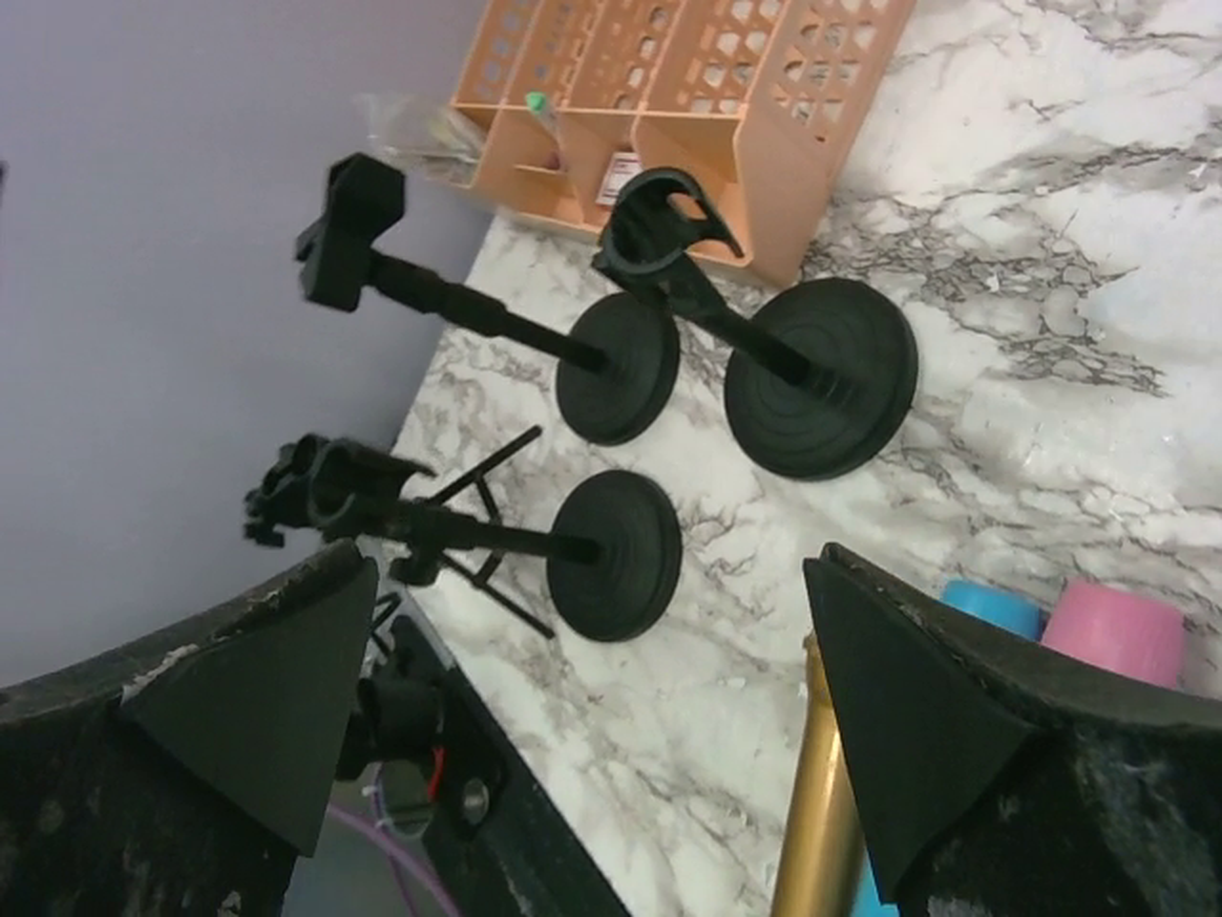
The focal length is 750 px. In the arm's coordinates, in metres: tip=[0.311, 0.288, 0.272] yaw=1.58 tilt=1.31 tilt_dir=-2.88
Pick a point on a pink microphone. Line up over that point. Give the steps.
Pink microphone: pixel (1121, 631)
Where the gripper would land: (1009, 648)
Gap right in the image ≈ 0.051 m
Gap up in the image ≈ 0.000 m
Image right, in the arm's axes = (cos(yaw), sin(yaw)) = (cos(1.58), sin(1.58)) = (-0.009, 1.000)
Image up, in the arm's axes = (-sin(yaw), cos(yaw)) = (-1.000, -0.009)
Move = gap right × image right + gap up × image up = 0.051 × (-0.009, 1.000) + 0.000 × (-1.000, -0.009) = (0.000, 0.051) m
Goal = tip + move = (0.311, 0.288) + (0.000, 0.051) = (0.311, 0.339) m
Length of the move = √(0.000² + 0.051²) = 0.051 m
Already lined up (within 0.02 m)? 0.051 ≥ 0.02, so no
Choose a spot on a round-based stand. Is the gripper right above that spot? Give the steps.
Round-based stand: pixel (837, 323)
Where the gripper would land: (1009, 648)
Gap right in the image ≈ -0.048 m
Gap up in the image ≈ 0.169 m
Image right, in the arm's axes = (cos(yaw), sin(yaw)) = (cos(1.58), sin(1.58)) = (-0.009, 1.000)
Image up, in the arm's axes = (-sin(yaw), cos(yaw)) = (-1.000, -0.009)
Move = gap right × image right + gap up × image up = -0.048 × (-0.009, 1.000) + 0.169 × (-1.000, -0.009) = (-0.169, -0.050) m
Goal = tip + move = (0.311, 0.288) + (-0.169, -0.050) = (0.142, 0.238) m
Length of the move = √((-0.169)² + (-0.050)²) = 0.176 m
Lined up (within 0.02 m)? 0.176 ≥ 0.02, so no
